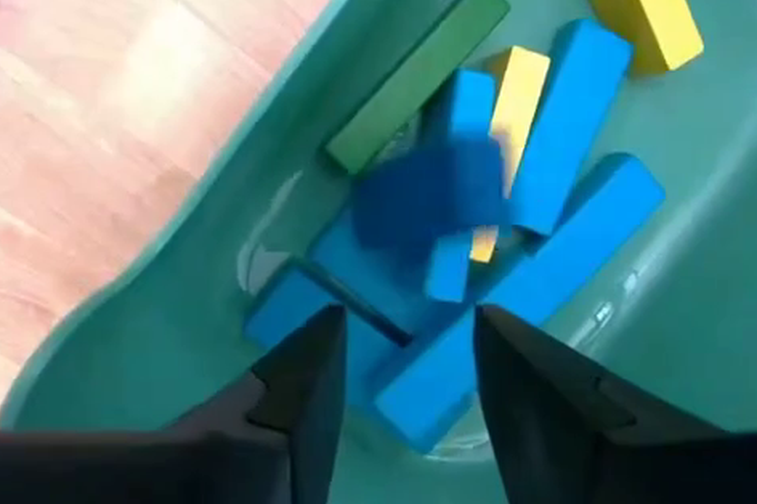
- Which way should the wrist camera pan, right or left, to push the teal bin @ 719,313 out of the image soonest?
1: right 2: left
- 2
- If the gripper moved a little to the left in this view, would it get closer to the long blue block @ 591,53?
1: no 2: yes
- 1
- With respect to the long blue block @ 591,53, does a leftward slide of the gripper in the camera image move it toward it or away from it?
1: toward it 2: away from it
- 2
